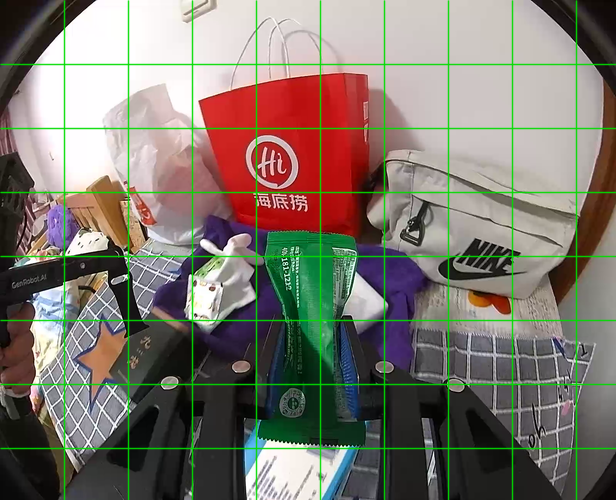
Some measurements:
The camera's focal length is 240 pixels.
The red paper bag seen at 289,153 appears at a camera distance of 292 mm.
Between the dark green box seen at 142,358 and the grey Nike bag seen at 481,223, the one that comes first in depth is the dark green box.
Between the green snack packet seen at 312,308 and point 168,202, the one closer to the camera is the green snack packet seen at 312,308.
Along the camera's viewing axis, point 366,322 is 268 mm out.
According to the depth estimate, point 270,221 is 395 mm from the camera.
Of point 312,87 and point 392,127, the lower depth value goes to point 312,87.
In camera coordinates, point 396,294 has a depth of 286 mm.
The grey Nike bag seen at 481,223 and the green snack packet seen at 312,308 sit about 258 mm from each other.
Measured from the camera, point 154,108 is 249 mm away.
